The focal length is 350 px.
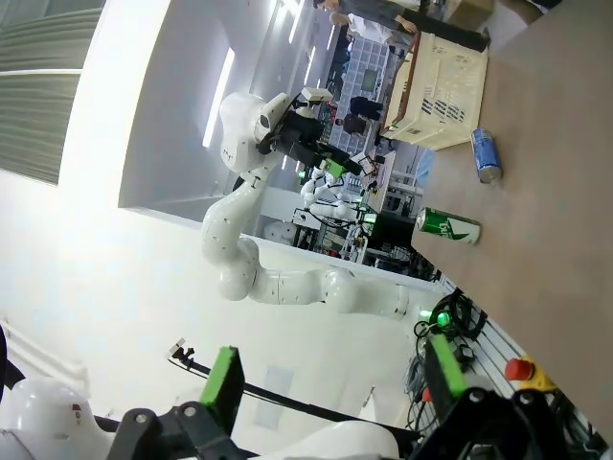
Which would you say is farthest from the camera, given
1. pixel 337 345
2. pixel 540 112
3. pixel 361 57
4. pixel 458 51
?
pixel 361 57

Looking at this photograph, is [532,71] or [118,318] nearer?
[532,71]

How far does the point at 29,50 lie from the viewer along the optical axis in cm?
307.5

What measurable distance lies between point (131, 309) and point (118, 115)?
1.46 m

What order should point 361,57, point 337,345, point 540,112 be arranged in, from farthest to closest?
point 361,57 > point 337,345 > point 540,112

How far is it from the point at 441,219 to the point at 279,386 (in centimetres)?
161.1

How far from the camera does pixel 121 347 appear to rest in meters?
2.18

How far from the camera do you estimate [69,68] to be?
3032 millimetres

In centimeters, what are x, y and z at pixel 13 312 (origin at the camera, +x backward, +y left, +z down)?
(-247.6, 271.1, 67.8)

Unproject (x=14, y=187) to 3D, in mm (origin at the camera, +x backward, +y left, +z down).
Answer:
(-2531, 2729, -526)

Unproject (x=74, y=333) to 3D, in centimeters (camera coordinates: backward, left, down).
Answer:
(-228.5, 176.0, 72.5)

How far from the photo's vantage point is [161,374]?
2118mm

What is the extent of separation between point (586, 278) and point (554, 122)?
0.28 m

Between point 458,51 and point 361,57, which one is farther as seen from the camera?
point 361,57

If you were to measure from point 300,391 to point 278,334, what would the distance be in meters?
0.38

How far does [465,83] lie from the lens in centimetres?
73.9

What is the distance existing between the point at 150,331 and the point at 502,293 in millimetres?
2115

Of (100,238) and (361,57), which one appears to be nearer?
(100,238)

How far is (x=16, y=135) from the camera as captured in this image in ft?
10.25

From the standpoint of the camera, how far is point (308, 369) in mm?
1912

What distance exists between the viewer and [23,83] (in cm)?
309.5

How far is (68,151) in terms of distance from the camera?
238.3cm

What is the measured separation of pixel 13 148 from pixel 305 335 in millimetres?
4105
